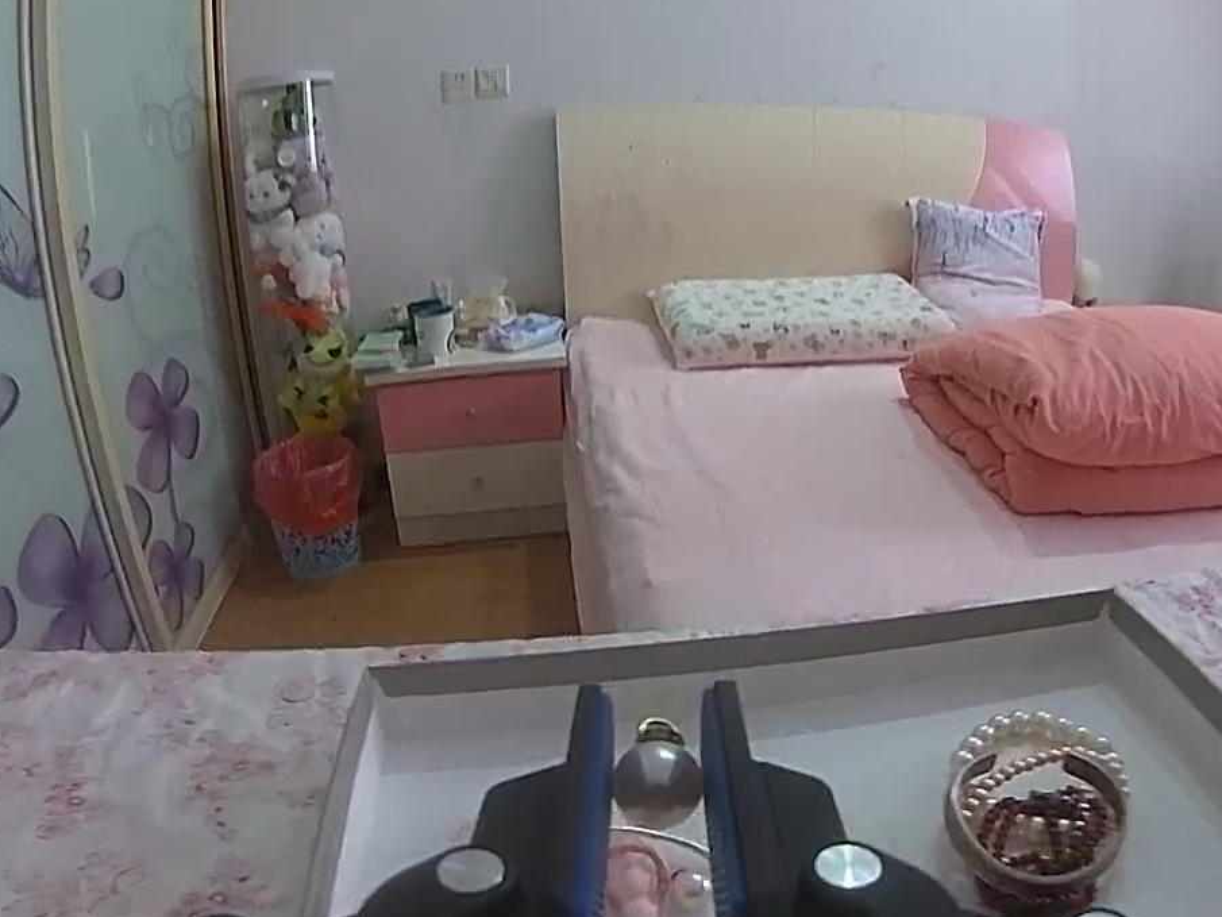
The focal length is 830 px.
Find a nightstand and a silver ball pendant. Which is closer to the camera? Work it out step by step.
Nightstand: pixel (475, 423), depth ≈ 189.2 cm
Silver ball pendant: pixel (656, 775), depth ≈ 12.0 cm
Compare the depths: 12.0 < 189.2
Answer: silver ball pendant
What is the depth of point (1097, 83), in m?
2.074
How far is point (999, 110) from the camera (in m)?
2.085
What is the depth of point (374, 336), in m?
1.974
